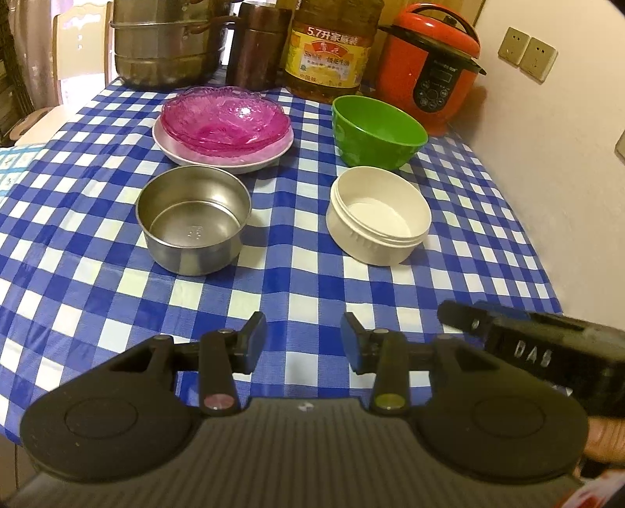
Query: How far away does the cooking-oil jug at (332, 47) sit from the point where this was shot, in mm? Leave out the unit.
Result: 448
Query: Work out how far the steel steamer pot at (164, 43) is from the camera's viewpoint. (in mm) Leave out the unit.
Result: 396
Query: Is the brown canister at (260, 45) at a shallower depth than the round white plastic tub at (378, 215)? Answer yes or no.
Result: no
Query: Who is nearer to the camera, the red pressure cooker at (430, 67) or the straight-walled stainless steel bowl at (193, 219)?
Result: straight-walled stainless steel bowl
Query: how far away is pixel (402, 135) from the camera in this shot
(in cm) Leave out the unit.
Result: 43.2
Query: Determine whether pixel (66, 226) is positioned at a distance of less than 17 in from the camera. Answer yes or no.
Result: yes
